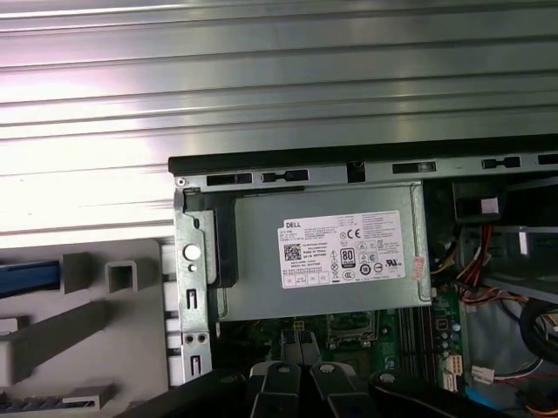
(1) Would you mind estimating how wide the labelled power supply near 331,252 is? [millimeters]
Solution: Approx. 91 mm
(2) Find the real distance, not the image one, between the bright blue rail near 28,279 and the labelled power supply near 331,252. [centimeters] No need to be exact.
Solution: Approx. 26 cm
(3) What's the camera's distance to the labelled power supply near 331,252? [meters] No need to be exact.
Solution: Approx. 0.22 m
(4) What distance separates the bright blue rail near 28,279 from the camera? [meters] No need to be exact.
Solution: Approx. 0.29 m
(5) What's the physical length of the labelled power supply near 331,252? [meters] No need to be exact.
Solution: Approx. 0.14 m
